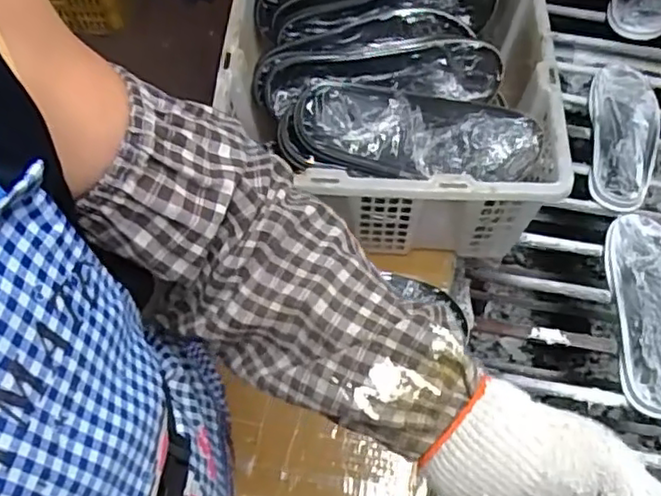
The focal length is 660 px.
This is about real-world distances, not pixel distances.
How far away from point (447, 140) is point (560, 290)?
0.27 meters

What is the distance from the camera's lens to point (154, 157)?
13.10 inches

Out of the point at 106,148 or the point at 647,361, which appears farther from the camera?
the point at 647,361

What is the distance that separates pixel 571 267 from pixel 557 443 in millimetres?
547

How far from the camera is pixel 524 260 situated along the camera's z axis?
85.3cm

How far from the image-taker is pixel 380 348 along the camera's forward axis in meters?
0.36

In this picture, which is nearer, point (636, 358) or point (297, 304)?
point (297, 304)

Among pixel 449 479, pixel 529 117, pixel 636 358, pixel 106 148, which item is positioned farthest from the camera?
pixel 636 358

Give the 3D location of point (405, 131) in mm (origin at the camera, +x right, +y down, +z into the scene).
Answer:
(73, -113, 636)

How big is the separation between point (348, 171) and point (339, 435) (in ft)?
0.84

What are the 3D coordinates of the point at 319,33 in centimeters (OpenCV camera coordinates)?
(-1.2, -23.7, 72.8)

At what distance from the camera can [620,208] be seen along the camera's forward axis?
83.9 cm

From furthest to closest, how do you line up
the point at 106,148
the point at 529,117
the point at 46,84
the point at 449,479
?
the point at 529,117, the point at 449,479, the point at 106,148, the point at 46,84

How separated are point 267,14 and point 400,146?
0.25 m

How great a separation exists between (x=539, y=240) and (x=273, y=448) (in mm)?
434

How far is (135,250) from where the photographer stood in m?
0.35

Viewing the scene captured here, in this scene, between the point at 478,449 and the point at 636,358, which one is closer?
the point at 478,449

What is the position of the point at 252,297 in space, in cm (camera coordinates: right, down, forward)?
(-4.6, 3.0, 39.6)

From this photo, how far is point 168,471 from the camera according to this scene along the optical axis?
0.36m

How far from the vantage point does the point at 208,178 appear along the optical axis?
0.35 m

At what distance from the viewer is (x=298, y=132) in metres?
0.63

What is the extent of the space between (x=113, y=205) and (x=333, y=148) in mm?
318

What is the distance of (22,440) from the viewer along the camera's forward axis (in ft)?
0.80
